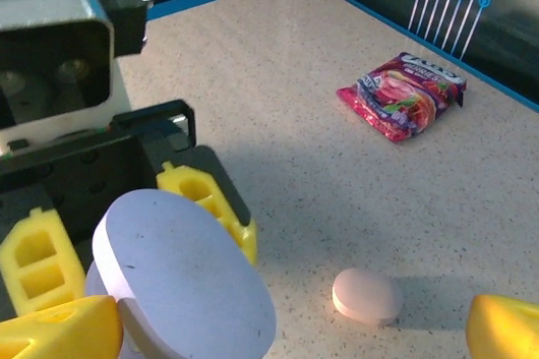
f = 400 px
camera depth of the pale white pebble-shaped case near (366,296) (millimetres) = 332
the pale white pebble-shaped case near (366,296) measured width (millimetres) = 59
